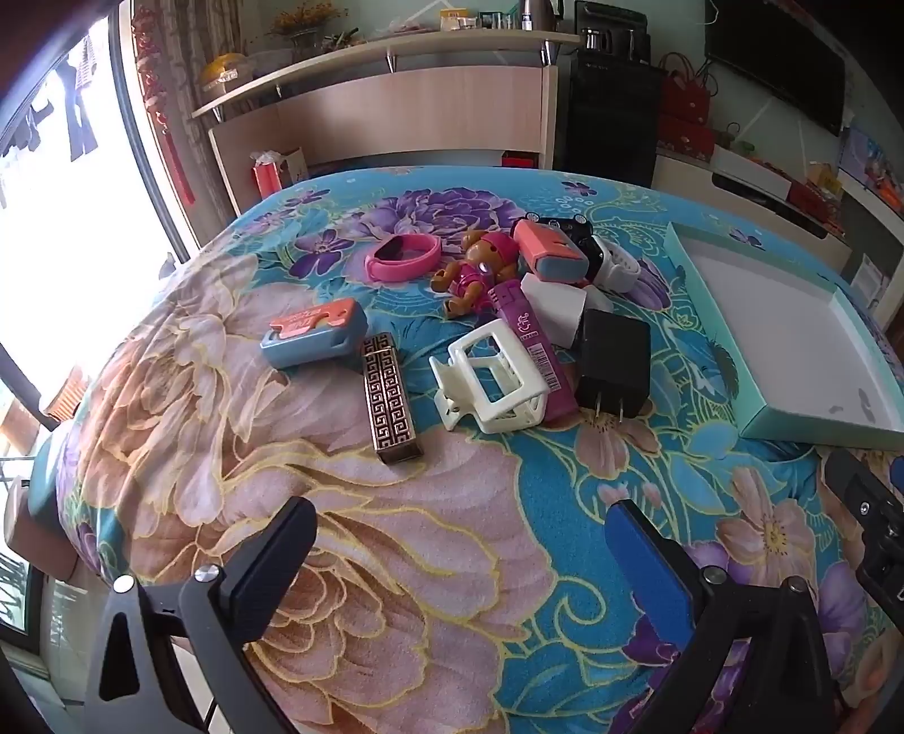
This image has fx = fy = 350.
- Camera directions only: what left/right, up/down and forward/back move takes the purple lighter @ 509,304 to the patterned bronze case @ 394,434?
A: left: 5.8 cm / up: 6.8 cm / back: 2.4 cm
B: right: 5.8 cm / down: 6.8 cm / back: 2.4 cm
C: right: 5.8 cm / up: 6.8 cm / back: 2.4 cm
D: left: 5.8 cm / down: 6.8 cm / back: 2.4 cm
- D
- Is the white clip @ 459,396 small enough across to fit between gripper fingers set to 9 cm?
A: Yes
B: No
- A
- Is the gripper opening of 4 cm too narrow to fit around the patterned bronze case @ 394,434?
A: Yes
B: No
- B
